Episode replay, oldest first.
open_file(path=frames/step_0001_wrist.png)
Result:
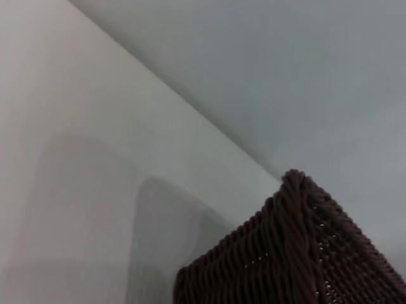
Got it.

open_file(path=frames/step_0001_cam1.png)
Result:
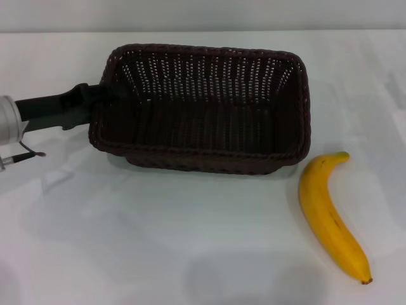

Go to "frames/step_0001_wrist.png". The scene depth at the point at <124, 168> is 10.7 in.
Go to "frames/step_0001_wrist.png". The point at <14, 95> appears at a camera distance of 8.8 in.
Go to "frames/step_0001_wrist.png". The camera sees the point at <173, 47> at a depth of 14.0 in.
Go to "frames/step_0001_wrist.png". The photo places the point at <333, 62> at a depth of 14.8 in.
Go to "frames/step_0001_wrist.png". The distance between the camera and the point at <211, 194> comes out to 13.9 in.
